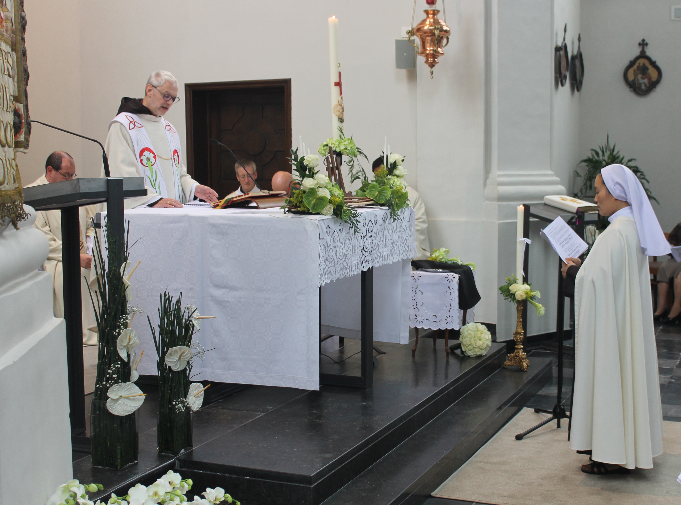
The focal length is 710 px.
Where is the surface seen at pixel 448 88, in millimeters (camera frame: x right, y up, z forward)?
(1050, 1595, 6887)

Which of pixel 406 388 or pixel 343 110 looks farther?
pixel 343 110

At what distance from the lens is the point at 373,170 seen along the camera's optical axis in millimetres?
7043

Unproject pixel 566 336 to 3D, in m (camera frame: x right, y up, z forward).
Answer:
(2.32, -0.86, 7.28)

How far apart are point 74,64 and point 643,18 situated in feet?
24.9

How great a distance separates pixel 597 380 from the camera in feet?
12.5

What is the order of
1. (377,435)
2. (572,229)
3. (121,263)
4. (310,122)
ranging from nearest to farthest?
(121,263) < (377,435) < (572,229) < (310,122)

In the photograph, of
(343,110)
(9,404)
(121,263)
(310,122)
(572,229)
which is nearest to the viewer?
(9,404)

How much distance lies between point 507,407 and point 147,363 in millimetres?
2507

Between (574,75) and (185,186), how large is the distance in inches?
240

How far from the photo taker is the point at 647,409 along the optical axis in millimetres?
3791

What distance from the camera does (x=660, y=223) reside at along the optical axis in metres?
10.1

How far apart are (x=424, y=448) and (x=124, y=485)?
1.72 meters

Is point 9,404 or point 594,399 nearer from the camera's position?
point 9,404

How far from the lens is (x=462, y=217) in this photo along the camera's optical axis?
6996 mm

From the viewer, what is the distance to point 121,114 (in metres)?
4.54

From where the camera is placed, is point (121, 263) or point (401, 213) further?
point (401, 213)

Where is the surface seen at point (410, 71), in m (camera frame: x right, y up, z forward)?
(0.71, 1.83, 7.18)

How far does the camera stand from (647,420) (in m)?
3.79

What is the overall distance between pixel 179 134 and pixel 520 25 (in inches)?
153

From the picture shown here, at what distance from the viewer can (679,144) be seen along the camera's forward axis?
32.4 ft

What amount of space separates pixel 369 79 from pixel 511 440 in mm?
4159

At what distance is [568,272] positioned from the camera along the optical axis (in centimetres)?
421
